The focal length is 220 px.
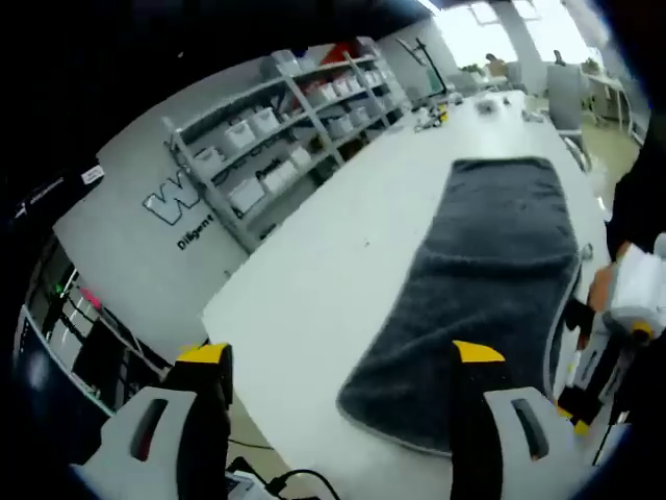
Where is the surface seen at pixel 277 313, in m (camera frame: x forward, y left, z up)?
(0.535, 0.153, -0.163)

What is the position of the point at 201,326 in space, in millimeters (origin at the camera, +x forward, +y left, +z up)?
(2084, 1559, -891)

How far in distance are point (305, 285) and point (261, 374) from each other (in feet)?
0.826

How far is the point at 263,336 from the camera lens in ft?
1.596

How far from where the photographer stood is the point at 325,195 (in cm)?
102.8

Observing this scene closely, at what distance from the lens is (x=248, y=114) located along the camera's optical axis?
2355 mm

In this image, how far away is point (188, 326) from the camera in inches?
77.63

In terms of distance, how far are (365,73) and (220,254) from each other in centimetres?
375.3

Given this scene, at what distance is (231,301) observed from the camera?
28.36 inches

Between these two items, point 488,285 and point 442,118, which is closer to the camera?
point 488,285

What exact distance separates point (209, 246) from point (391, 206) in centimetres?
224.4

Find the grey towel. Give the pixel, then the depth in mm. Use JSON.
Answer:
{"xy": [489, 281], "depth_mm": 293}

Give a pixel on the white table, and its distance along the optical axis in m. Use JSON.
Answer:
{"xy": [312, 281], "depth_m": 0.559}

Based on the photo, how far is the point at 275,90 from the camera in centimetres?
224.7

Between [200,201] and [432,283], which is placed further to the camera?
[200,201]

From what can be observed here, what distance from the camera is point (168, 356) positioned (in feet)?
5.598

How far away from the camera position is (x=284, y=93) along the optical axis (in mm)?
2649

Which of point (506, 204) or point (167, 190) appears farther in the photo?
point (167, 190)

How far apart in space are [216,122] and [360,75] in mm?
2422
